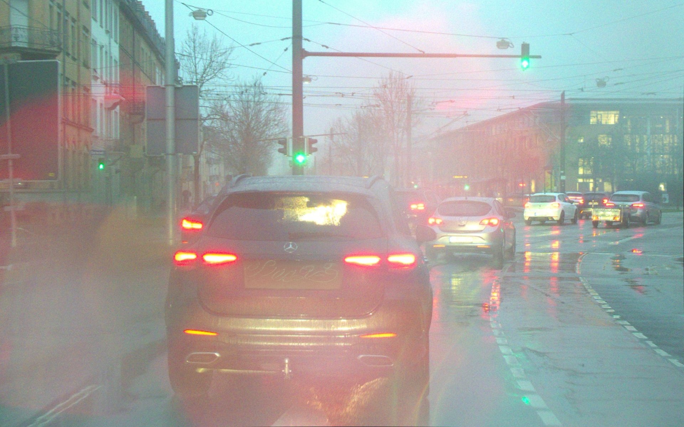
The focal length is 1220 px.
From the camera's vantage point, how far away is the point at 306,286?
25.3 ft

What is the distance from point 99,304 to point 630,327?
8118mm

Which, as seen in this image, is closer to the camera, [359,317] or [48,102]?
[359,317]

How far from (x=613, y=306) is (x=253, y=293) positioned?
397 inches

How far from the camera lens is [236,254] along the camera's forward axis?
775cm

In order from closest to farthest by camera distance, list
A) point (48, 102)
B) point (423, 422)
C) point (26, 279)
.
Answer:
point (423, 422) → point (26, 279) → point (48, 102)

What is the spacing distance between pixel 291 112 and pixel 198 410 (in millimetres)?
1957

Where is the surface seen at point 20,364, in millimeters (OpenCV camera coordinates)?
(-2742, 1332, 10489)

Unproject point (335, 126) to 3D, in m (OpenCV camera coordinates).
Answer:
(-0.03, -0.52, 7.72)

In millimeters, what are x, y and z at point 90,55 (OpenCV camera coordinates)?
(-13546, -8315, 66260)

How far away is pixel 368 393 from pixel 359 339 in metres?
0.34

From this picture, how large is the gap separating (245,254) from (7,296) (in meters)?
9.46

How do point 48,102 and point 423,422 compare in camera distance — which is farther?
point 48,102

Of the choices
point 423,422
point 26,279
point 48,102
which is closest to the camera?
point 423,422

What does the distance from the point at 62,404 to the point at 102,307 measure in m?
1.08

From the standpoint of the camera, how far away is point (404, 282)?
304 inches

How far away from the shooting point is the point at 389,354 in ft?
25.1

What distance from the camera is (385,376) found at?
299 inches

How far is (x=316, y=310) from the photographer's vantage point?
772 centimetres

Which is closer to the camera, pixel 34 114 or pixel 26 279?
pixel 26 279

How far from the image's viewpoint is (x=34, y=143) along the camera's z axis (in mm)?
20426

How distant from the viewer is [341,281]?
771 centimetres

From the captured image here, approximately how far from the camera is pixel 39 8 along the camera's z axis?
5519 centimetres
